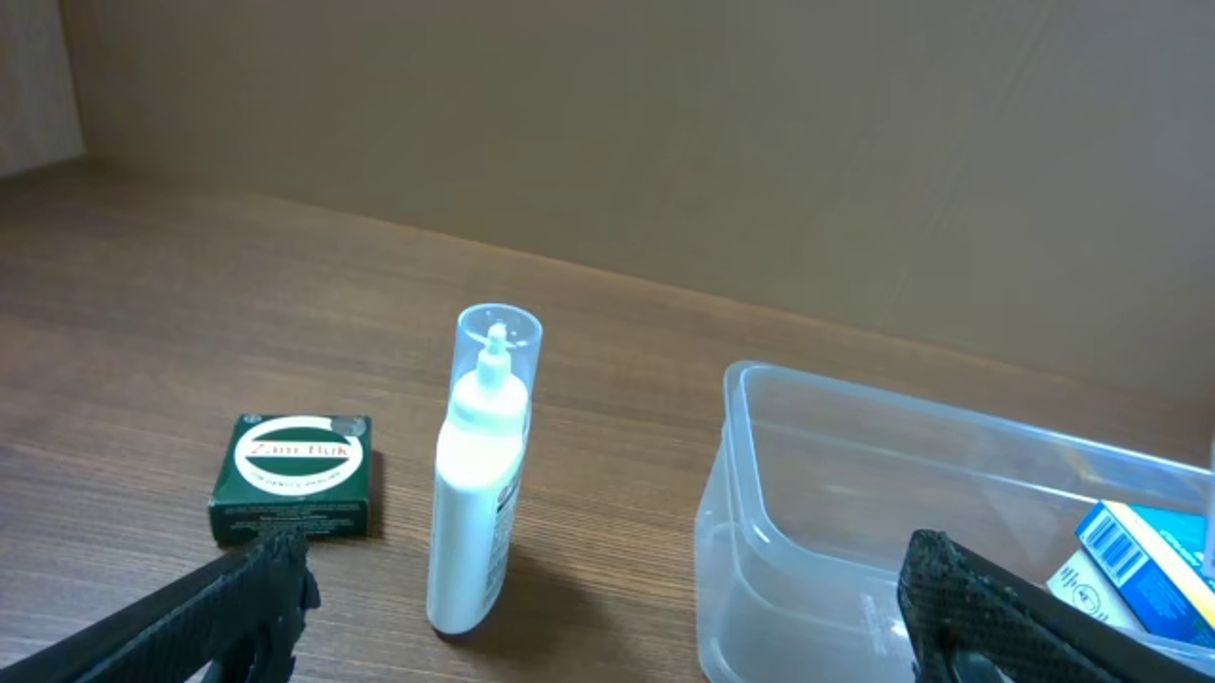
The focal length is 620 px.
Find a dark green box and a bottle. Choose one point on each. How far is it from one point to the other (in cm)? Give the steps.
Dark green box: pixel (293, 484), depth ≈ 27.4 cm
Bottle: pixel (483, 435), depth ≈ 21.2 cm
Difference in the image plane ≈ 10.3 cm
Depth difference = 27.4 − 21.2 = 6.2 cm
Straight-line distance = √(difference in the image plane² + depth difference²) = √(10.3² + 6.2²) = 12.0 cm
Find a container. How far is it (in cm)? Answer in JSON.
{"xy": [855, 465], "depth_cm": 32.9}
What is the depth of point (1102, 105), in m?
0.506
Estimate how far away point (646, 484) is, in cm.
36.1
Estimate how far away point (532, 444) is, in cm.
37.1
